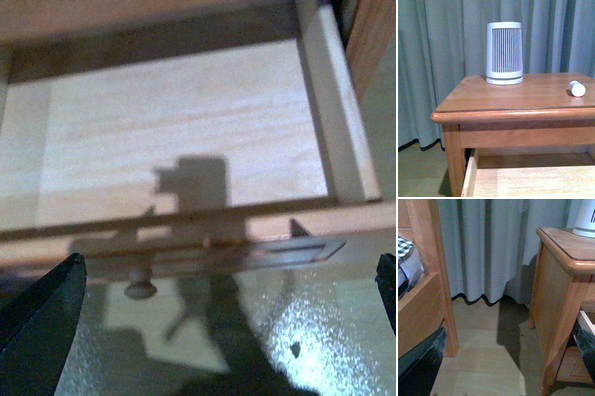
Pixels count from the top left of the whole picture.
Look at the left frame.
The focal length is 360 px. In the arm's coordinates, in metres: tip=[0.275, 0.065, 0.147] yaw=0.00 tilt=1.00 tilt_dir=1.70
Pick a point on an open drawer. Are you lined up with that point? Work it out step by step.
Open drawer: at (335, 146)
Going straight down, the gripper lands at: (266, 346)
Error right in the picture: about 0.073 m
Error up in the picture: about 0.137 m
Picture right, in the arm's axes = (cos(yaw), sin(yaw)) = (cos(0.00), sin(0.00)) = (1.000, 0.000)
Picture up, in the arm's axes = (-sin(yaw), cos(yaw)) = (0.000, 1.000)
Move = error right * picture right + error up * picture up = 0.073 * (1.000, 0.000) + 0.137 * (0.000, 1.000) = (0.073, 0.137) m
New position = tip + move = (0.275, 0.065) + (0.073, 0.137) = (0.348, 0.202) m
Distance to move = sqrt(0.073^2 + 0.137^2) = 0.155 m
Lined up (within 0.02 m)? 0.155 >= 0.02, so no
